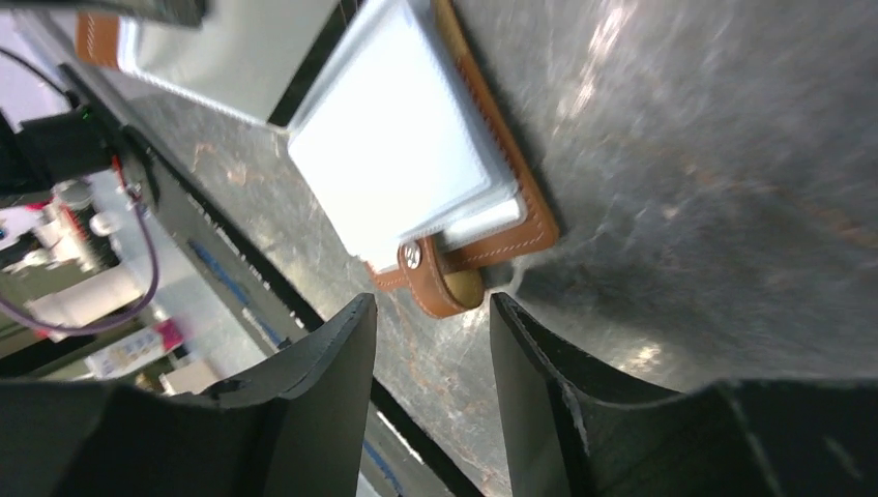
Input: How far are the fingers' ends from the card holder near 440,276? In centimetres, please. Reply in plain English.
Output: roughly 1.0 centimeters
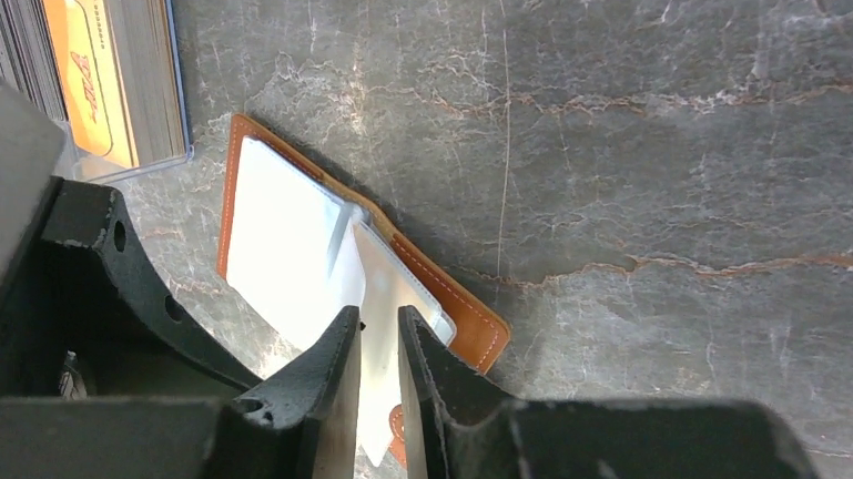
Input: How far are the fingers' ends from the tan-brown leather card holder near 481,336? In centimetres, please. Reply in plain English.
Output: roughly 4.8 centimeters
